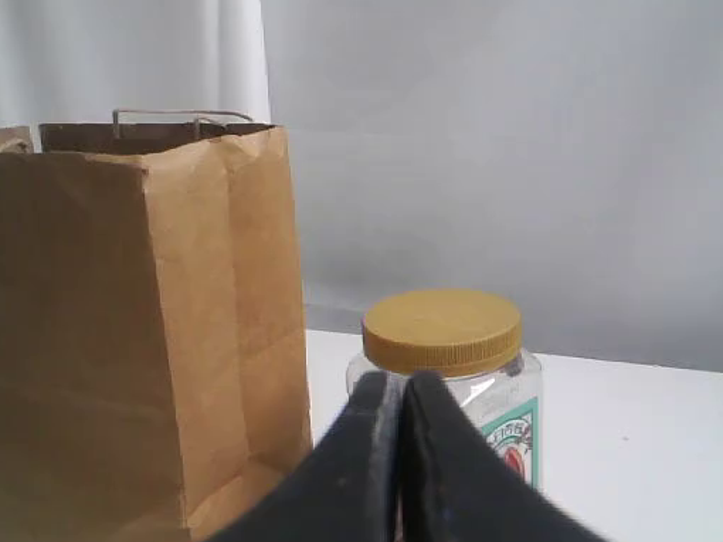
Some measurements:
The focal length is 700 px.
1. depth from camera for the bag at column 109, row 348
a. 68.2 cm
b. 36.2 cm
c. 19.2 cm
b. 36.2 cm
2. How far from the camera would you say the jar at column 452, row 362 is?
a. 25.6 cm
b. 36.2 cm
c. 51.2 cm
b. 36.2 cm
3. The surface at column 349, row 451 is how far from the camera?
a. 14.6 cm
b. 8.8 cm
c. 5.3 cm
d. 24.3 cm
b. 8.8 cm
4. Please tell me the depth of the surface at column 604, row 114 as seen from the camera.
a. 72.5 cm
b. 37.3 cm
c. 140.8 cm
a. 72.5 cm
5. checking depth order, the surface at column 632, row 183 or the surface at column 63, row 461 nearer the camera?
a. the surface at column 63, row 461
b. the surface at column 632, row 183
a. the surface at column 63, row 461
